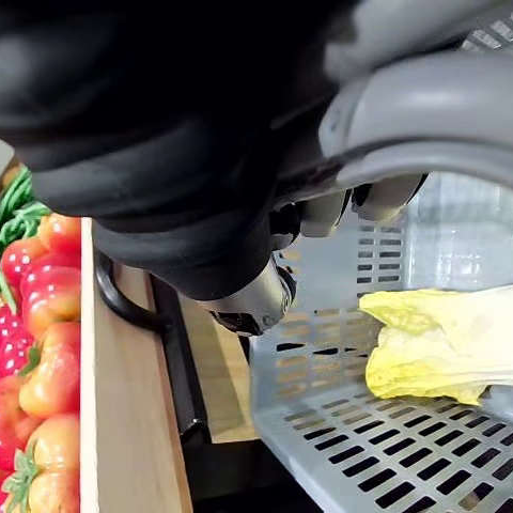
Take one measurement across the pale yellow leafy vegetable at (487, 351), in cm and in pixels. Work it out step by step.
Real size ~ 7.5 cm
Opposite edges: (484, 290), (489, 386)
Size in pixels = sqrt((489 - 484)**2 + (386 - 290)**2) = 96 px
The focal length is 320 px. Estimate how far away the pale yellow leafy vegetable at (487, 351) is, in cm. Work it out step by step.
Distance = focal length * real size / size in pixels = 320 * 7.5 / 96 = 25.0 cm
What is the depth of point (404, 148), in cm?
6.2
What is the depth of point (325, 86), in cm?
6.3
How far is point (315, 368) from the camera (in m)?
0.288
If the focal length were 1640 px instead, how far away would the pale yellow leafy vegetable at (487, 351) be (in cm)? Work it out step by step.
Distance = focal length * real size / size in pixels = 1640 * 7.5 / 96 = 128.1 cm
